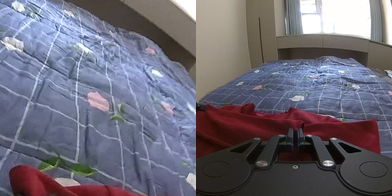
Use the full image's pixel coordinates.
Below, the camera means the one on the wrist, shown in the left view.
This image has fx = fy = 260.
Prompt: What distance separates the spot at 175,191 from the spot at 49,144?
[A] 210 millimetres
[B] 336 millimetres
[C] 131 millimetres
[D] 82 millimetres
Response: A

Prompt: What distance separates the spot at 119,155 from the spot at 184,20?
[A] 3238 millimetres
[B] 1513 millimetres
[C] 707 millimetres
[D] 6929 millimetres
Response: B

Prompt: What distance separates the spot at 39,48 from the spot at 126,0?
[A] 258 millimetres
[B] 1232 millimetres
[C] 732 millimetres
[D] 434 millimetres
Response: B

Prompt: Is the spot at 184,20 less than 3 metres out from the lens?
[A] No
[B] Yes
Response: B

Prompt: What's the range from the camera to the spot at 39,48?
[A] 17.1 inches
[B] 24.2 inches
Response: A

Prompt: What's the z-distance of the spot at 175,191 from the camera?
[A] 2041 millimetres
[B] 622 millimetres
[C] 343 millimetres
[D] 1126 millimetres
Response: C

